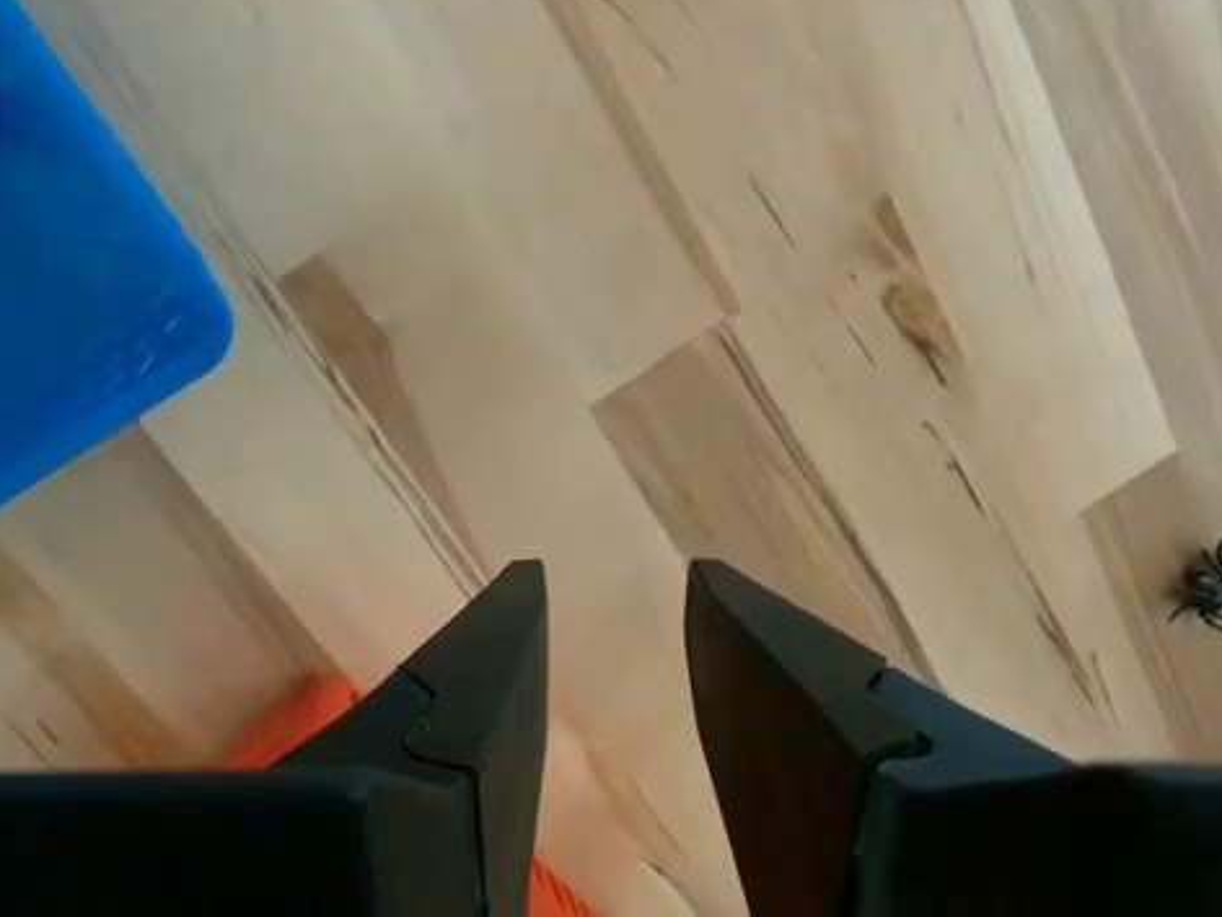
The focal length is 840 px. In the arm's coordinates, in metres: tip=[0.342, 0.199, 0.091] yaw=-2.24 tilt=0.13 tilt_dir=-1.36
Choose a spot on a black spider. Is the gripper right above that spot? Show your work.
Black spider: at (1220, 586)
Going straight down, the gripper lands at: (559, 421)
Gap right in the image ~ 0.196 m
Gap up in the image ~ -0.056 m
Image right, in the arm's axes = (cos(yaw), sin(yaw)) = (cos(-2.24), sin(-2.24)) = (-0.620, -0.784)
Image up, in the arm's axes = (-sin(yaw), cos(yaw)) = (0.784, -0.620)
Move = gap right * image right + gap up * image up = 0.196 * (-0.620, -0.784) + (-0.056) * (0.784, -0.620) = (-0.165, -0.119) m
Target = tip + move = (0.342, 0.199) + (-0.165, -0.119) = (0.177, 0.080) m
Distance to move = sqrt((-0.165)**2 + (-0.119)**2) = 0.203 m
Lined up (within 0.02 m)? 0.203 >= 0.02, so no
